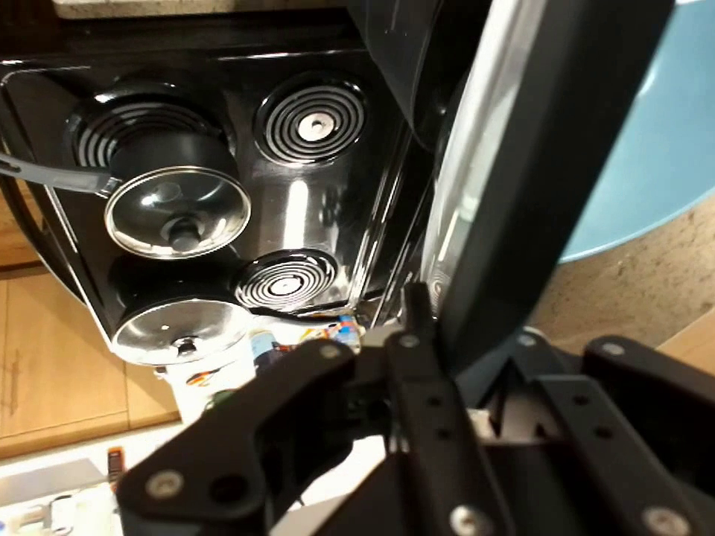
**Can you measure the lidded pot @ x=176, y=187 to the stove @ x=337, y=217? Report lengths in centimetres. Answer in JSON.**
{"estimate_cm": 39}

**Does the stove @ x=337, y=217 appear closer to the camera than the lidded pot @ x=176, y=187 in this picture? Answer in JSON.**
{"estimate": false}

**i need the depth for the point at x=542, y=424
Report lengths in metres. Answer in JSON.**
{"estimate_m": 0.10}

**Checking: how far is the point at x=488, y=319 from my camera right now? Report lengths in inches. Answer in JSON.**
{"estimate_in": 4}

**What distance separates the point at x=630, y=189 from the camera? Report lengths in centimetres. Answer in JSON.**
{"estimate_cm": 55}

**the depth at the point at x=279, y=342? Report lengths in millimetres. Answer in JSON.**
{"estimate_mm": 1387}

